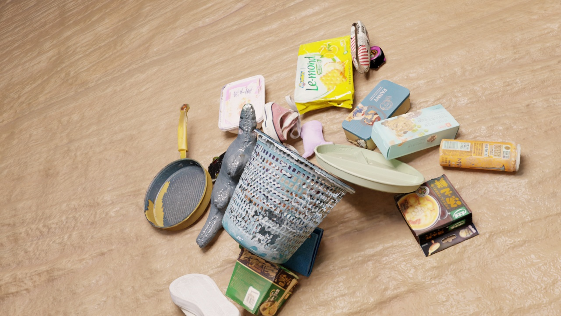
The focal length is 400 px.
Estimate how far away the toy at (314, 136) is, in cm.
100.9
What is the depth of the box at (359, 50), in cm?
105.5
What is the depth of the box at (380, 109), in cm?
96.5
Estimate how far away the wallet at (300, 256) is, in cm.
86.6
